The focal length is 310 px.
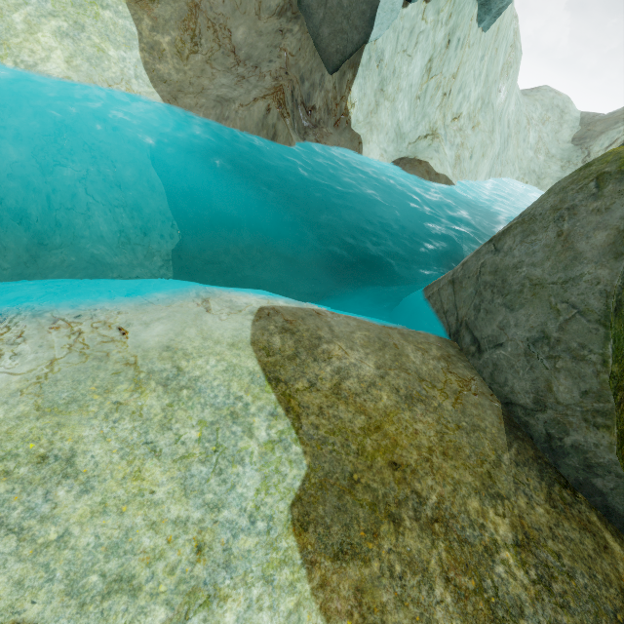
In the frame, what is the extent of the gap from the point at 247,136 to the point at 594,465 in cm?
1655

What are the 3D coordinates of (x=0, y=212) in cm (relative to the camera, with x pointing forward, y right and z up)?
(1111, -1109, 356)

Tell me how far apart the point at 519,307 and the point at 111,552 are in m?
7.71

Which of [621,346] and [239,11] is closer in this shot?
[621,346]

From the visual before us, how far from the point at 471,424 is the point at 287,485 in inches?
154

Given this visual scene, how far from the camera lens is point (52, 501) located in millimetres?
3418

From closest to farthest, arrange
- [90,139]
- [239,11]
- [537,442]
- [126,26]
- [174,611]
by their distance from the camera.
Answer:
[174,611], [537,442], [90,139], [126,26], [239,11]

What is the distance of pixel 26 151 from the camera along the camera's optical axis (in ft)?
36.9

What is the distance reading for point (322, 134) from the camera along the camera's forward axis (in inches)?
687

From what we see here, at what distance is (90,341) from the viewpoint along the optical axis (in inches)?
195

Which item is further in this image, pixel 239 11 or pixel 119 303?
pixel 239 11

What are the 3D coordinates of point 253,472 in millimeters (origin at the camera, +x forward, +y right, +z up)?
(4270, -794, -2195)

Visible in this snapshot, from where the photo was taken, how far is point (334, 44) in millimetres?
15648

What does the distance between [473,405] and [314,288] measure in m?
10.7

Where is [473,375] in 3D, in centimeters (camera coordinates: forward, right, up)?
(716, 370, -147)

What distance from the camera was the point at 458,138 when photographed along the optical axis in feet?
69.6

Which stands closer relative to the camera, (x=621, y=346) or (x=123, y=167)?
(x=621, y=346)

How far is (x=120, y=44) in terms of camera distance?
44.9ft

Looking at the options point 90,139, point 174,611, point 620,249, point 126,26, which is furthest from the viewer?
point 126,26

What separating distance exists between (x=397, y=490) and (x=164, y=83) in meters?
18.2

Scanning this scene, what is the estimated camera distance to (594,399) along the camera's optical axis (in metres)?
5.60

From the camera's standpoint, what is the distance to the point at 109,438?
13.1ft

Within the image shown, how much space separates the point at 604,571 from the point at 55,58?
21.7m
